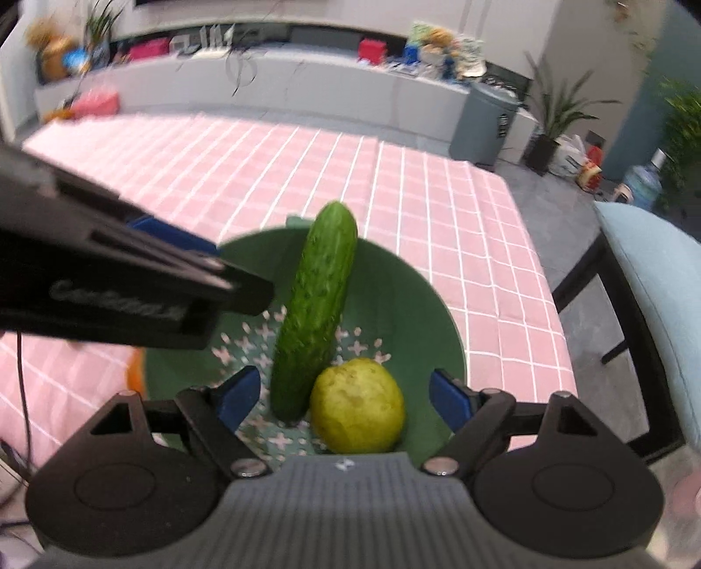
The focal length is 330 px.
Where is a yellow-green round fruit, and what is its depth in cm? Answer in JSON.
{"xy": [357, 405], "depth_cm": 18.8}
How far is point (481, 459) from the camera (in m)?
0.062
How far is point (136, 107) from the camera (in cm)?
148.7
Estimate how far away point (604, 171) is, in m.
1.636
